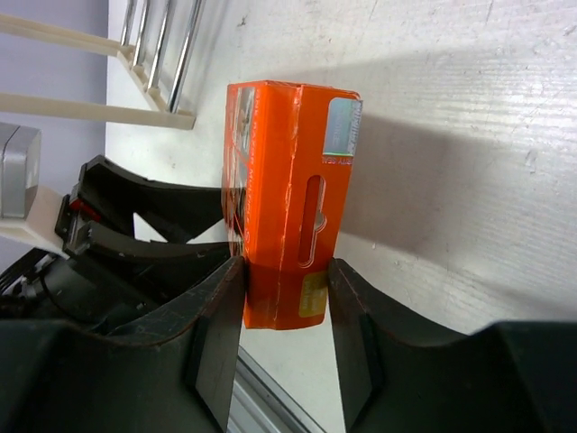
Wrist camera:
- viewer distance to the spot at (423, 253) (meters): 0.193
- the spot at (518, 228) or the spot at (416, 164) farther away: spot at (416, 164)
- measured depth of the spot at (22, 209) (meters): 0.184
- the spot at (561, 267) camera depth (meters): 0.147
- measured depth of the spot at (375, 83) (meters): 0.209
